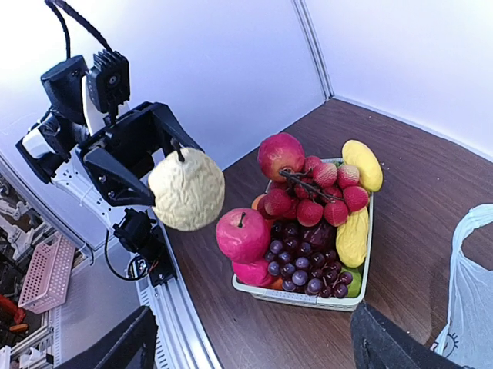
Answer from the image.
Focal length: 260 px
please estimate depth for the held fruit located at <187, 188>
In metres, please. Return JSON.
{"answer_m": 0.196}
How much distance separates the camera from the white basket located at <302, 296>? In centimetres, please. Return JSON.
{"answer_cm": 34.2}
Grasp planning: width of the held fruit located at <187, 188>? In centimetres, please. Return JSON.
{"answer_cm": 6.6}
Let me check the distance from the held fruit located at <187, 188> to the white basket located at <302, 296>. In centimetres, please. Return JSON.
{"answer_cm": 24.6}
